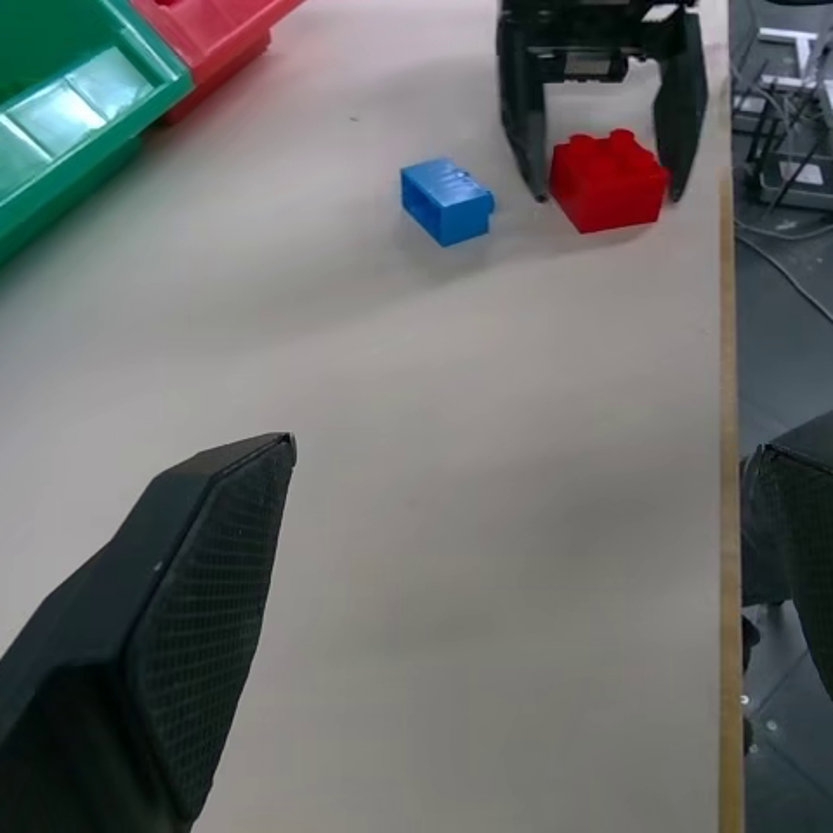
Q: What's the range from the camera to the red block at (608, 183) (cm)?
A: Roughly 23.3 centimeters from the viewpoint.
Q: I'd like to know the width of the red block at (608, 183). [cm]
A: Somewhere near 4.3 centimeters.
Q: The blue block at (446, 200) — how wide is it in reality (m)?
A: 0.024 meters wide.
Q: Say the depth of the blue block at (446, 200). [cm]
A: 23.1 centimeters.
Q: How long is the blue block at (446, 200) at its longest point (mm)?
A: Around 35 millimeters, longest side.
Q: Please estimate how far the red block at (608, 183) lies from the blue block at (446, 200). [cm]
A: Close to 5.5 centimeters.
